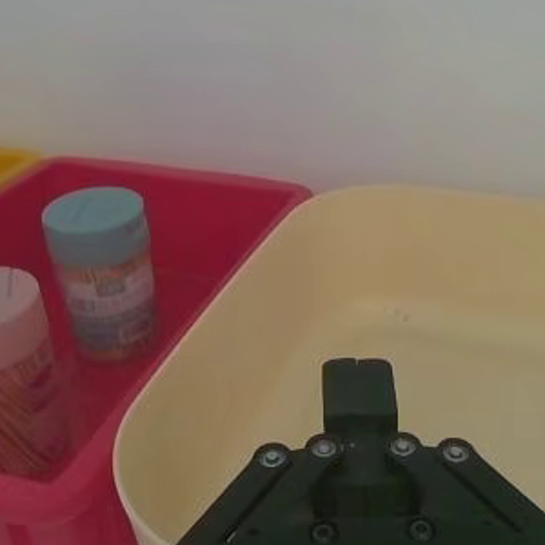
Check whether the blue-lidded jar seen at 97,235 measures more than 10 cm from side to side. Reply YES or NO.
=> NO.
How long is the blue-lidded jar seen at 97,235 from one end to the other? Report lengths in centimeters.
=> 8.8
